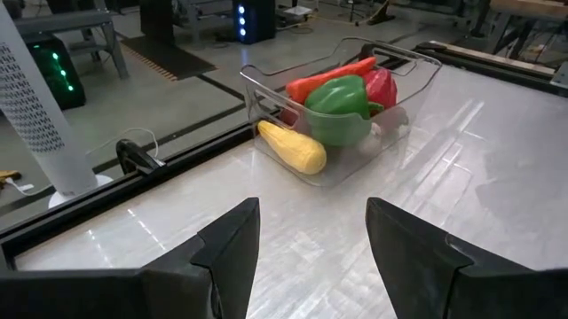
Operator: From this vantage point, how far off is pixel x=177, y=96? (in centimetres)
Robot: 224.3 cm
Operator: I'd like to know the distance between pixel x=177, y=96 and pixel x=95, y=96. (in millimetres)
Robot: 629 mm
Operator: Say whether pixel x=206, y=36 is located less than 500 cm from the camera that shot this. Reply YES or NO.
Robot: YES
